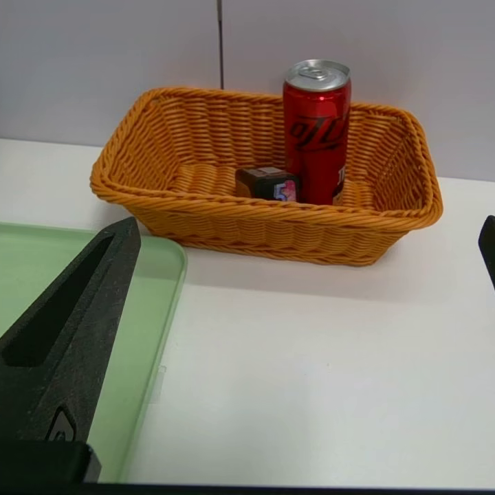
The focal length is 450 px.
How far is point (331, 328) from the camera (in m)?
0.376
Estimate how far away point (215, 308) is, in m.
0.386
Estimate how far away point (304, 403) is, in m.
0.326
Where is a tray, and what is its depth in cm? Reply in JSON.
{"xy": [29, 251], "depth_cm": 42.0}
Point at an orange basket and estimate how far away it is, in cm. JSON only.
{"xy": [194, 133], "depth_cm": 50.5}
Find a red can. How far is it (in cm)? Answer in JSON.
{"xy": [316, 80], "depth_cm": 35.5}
